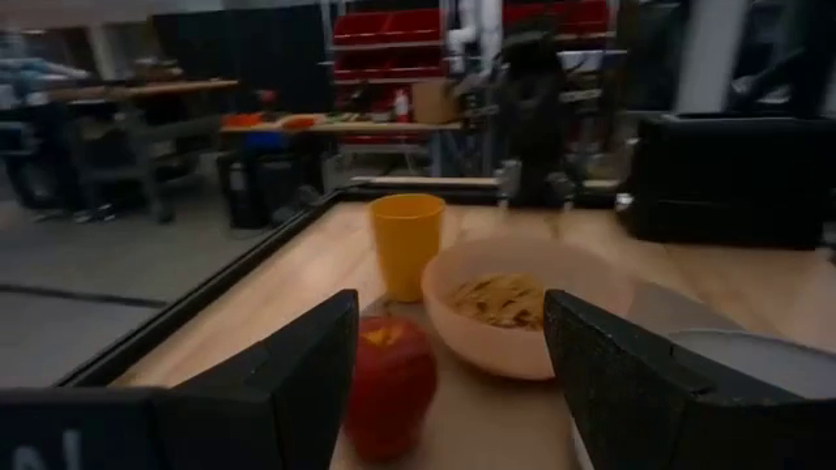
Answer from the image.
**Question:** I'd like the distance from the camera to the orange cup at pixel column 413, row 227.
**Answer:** The orange cup at pixel column 413, row 227 sits about 41.9 cm away.

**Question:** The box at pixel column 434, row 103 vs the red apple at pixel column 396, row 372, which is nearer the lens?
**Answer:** It's the red apple.

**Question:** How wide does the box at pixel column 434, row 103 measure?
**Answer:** Roughly 28.3 cm.

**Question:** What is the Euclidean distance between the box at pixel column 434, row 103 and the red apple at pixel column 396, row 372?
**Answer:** That's roughly 274.6 cm.

